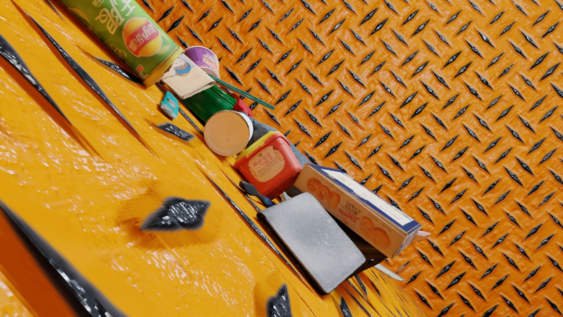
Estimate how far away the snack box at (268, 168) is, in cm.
63.9
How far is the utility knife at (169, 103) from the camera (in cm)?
56.8
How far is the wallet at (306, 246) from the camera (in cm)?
48.6
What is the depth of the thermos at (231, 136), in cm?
69.1
